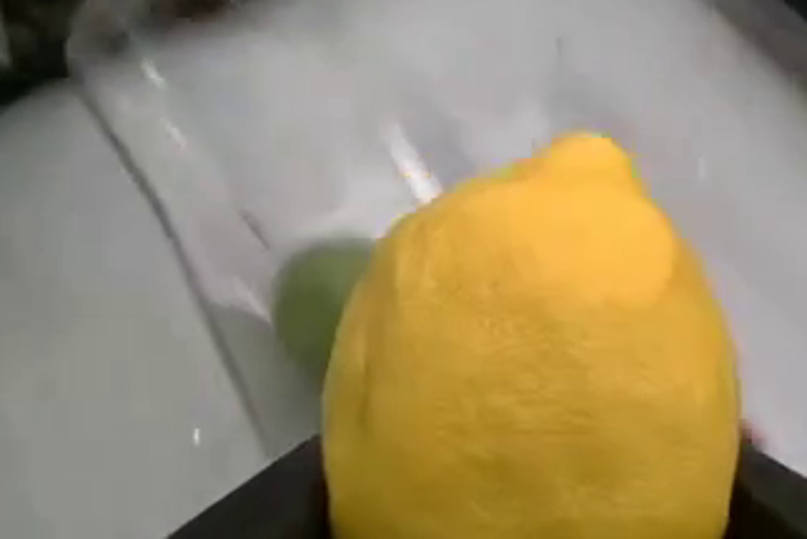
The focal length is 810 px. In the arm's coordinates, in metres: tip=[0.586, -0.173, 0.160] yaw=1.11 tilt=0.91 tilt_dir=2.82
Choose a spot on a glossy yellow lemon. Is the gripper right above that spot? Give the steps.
Glossy yellow lemon: at (532, 460)
Going straight down, the gripper lands at: (517, 469)
Offset right in the image ≈ 0.003 m
Offset up in the image ≈ -0.010 m
Image right, in the arm's axes = (cos(yaw), sin(yaw)) = (cos(1.11), sin(1.11)) = (0.445, 0.896)
Image up, in the arm's axes = (-sin(yaw), cos(yaw)) = (-0.896, 0.445)
Move = offset right × image right + offset up × image up = 0.003 × (0.445, 0.896) + (-0.010) × (-0.896, 0.445) = (0.010, -0.002) m
Target = tip + move = (0.586, -0.173) + (0.010, -0.002) = (0.596, -0.175) m
Length of the move = √(0.010² + (-0.002)²) = 0.010 m
Lined up (within 0.02 m)? 0.010 < 0.02, so yes
